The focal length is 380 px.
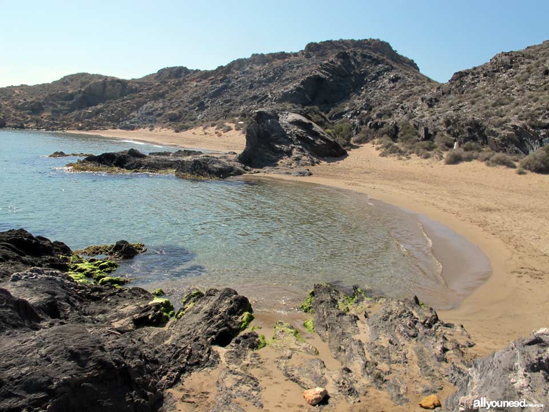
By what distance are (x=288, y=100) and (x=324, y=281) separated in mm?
47318

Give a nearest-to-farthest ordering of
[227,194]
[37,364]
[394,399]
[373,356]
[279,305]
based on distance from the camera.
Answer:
[37,364] → [394,399] → [373,356] → [279,305] → [227,194]

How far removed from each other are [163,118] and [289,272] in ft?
213

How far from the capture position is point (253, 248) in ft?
38.9

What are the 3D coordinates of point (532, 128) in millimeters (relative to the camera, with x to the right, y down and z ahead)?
(16580, -4987, 24406)

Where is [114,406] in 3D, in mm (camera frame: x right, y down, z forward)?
(-1713, 2141, 4051)

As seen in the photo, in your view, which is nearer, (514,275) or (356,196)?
(514,275)

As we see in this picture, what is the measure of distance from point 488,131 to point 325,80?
3587 centimetres

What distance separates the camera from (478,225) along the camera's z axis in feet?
49.1

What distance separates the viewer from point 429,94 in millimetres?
39625

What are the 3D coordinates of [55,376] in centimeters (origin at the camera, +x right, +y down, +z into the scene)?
(-217, 169, 375)

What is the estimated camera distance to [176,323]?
665 cm

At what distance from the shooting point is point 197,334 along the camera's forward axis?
6191mm

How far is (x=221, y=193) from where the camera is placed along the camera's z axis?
20.6 meters

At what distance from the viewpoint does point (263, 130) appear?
102ft

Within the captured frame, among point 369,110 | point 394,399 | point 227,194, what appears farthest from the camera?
point 369,110

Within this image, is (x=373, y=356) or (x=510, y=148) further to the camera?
(x=510, y=148)

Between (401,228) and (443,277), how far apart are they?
475 centimetres

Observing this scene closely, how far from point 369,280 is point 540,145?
20.2 meters

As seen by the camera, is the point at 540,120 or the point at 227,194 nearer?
the point at 227,194

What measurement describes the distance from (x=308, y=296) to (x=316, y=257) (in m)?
2.69

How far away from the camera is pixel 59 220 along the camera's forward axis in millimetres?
14086

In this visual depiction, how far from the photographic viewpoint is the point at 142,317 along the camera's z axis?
6930 mm
